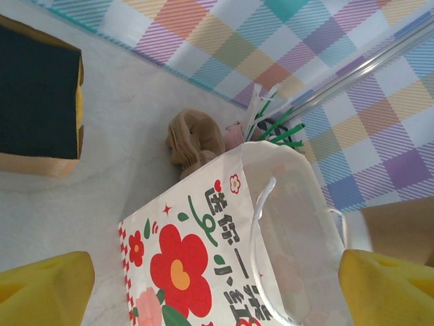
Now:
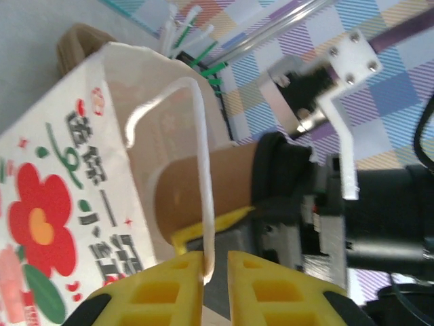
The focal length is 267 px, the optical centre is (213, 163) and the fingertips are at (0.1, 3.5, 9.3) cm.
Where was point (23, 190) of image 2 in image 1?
[165, 245]
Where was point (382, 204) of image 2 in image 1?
out of view
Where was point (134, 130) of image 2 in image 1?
[263, 205]
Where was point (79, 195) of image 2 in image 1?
[215, 251]
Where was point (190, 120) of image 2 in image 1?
[291, 189]
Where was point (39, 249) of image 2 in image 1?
[177, 293]
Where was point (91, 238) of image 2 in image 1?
[225, 286]
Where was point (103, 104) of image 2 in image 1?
[239, 186]
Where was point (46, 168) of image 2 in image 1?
[186, 229]
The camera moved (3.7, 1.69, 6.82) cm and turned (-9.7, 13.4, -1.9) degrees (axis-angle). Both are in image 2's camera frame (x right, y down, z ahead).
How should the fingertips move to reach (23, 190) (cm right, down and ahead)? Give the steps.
Match in image 1: (165, 245)
Lens distortion: small
Corrected for the turn = (165, 245) rotated by (9.7, -13.4, 1.9) degrees = (97, 199)
Parallax in x = 97 - 23 = 74 px
Pixels from centre = 97 - 213 = -116 px
Depth = (focal length * move right - pixels from centre * move ahead) / parallax = (267 * 3.7 - (-116) * 6.82) / 74 = (987.9 - (-791.12)) / 74 = 1779.02 / 74 = 24.0 cm
Right of the camera: about -17.3 cm
Down from the camera: about 2.4 cm
From the fingertips = (right, down, depth) - fingertips = (-17.3, 2.4, 24.0) - (0.1, 3.5, 9.3) = (-17.4, -1.1, 14.7) cm
Between the fingers? no
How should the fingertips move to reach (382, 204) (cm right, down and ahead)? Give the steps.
Match in image 1: out of view, so can't triangulate
Estimated depth: about 13.3 cm
Right of the camera = (x - centre x) * depth / focal length = (382 - 213) * 13.3 / 267 = 8.4 cm
Down from the camera = (y - centre y) * depth / focal length = (204 - 163) * 13.3 / 267 = 2.0 cm
From the fingertips = (right, down, depth) - fingertips = (8.4, 2.0, 13.3) - (0.1, 3.5, 9.3) = (8.3, -1.5, 4.0) cm
Between the fingers? no
